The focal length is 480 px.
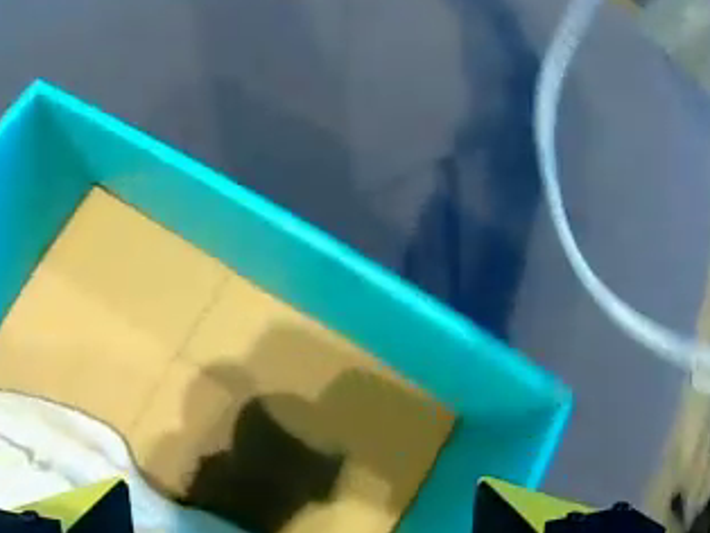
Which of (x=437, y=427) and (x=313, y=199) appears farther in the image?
(x=313, y=199)

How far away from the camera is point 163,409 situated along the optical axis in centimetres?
32.0

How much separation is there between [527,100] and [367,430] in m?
0.379

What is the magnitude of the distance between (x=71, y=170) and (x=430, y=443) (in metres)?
0.351

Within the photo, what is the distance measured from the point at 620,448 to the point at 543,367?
123 millimetres

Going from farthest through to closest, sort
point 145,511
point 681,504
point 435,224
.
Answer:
1. point 681,504
2. point 435,224
3. point 145,511

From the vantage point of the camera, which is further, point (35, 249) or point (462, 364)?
point (35, 249)

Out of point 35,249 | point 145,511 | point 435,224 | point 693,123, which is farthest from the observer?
point 693,123

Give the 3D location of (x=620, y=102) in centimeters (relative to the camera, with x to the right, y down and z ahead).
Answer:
(34.1, -21.2, 51.8)

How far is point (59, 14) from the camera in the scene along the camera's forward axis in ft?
1.359

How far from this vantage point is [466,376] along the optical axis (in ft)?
0.911

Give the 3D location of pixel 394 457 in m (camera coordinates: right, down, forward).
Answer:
(0.032, 0.144, 0.342)

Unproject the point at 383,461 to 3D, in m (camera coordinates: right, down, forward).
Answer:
(0.023, 0.146, 0.339)

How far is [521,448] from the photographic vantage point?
0.812 feet

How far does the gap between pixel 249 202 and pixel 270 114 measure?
0.209 meters

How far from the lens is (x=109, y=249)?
0.346m

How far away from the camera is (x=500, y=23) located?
1.682 feet

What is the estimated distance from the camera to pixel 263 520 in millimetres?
310

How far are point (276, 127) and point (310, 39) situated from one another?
0.118 metres

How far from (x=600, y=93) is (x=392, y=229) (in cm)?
35.1

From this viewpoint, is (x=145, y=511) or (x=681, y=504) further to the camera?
(x=681, y=504)

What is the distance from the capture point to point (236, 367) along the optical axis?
34.0 cm

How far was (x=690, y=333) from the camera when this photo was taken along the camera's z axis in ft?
1.450
